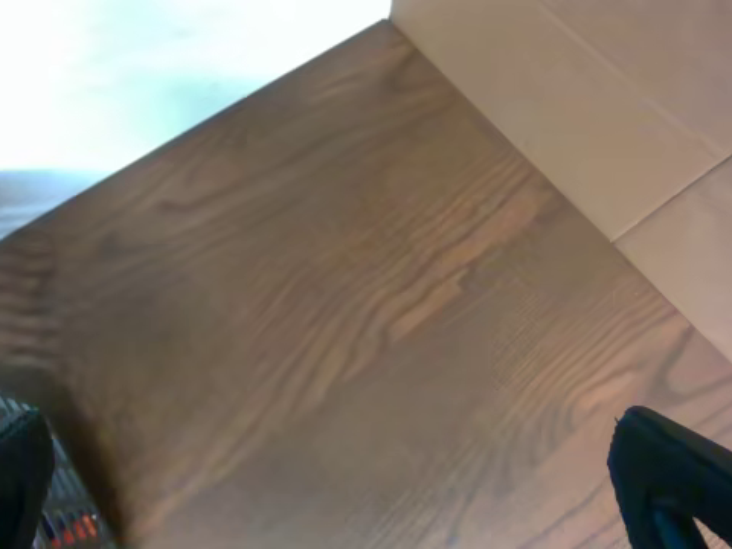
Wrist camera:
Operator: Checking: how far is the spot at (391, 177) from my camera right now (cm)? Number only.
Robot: 59.2
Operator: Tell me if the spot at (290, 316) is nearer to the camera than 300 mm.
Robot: No
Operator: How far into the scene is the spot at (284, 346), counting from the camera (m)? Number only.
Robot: 0.516
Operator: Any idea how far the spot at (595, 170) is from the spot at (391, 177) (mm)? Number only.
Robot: 222
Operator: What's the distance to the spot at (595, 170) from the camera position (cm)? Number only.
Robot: 54.0
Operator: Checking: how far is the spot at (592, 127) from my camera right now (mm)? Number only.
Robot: 511
